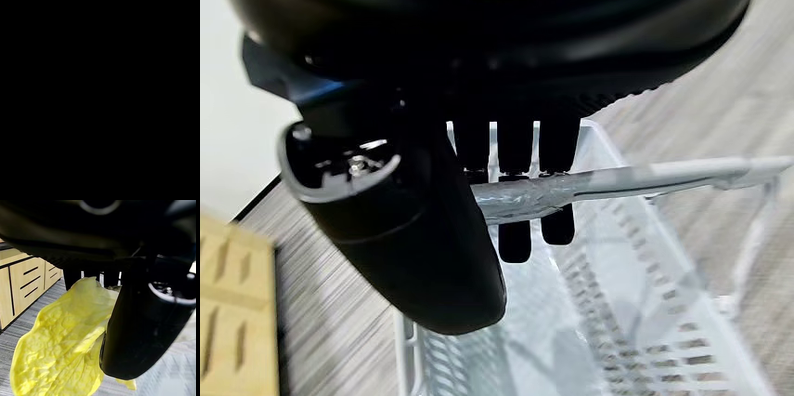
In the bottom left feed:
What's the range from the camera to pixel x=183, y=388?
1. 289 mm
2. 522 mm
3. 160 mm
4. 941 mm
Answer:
4.
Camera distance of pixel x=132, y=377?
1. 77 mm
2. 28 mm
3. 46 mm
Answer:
1.
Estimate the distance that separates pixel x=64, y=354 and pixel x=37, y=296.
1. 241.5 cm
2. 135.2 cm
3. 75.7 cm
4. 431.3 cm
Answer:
2.
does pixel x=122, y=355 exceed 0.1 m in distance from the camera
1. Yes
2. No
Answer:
2.
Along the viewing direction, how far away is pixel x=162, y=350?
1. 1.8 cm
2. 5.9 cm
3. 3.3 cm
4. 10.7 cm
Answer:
2.
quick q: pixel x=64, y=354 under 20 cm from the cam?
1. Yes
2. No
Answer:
1.
